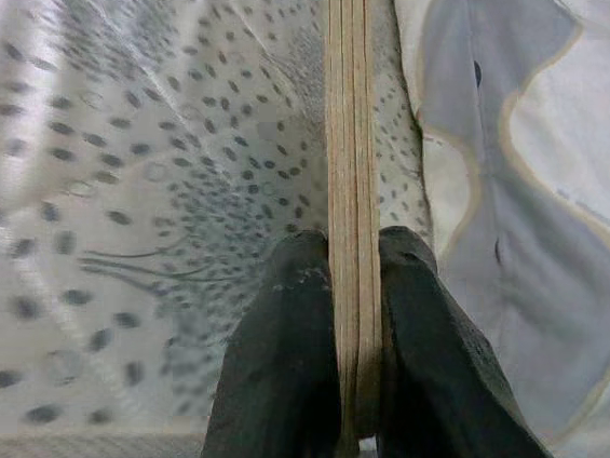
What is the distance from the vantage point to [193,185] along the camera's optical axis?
20.9 centimetres

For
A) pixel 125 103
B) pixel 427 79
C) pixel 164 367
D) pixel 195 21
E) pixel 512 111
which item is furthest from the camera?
pixel 427 79

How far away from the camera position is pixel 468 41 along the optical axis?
0.357 metres

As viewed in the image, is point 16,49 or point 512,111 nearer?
point 16,49

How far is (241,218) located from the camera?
0.220 m

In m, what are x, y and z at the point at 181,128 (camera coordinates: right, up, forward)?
(-0.061, 0.050, 0.218)

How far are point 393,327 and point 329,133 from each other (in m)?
0.041

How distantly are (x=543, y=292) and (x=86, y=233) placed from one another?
0.252 metres

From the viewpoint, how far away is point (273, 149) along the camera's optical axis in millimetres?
255

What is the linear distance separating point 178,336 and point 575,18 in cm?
35.2

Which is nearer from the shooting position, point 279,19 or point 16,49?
point 16,49

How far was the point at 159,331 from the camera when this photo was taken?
6.77 inches

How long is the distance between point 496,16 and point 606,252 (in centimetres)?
20.9

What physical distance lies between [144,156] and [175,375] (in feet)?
0.314

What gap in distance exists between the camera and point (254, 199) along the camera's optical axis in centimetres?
23.1

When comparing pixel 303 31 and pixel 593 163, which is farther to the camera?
pixel 303 31

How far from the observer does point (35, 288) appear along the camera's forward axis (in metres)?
0.151

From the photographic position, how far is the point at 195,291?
0.188 meters

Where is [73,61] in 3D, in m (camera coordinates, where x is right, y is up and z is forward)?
(-0.101, 0.074, 0.193)

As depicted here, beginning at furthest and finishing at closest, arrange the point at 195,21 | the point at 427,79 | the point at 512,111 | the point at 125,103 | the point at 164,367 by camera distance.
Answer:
the point at 427,79 > the point at 512,111 > the point at 195,21 > the point at 125,103 > the point at 164,367

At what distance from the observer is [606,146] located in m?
0.280

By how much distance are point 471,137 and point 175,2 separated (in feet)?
0.741

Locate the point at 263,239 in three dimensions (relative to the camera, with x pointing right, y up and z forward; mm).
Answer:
(-21, -5, 224)
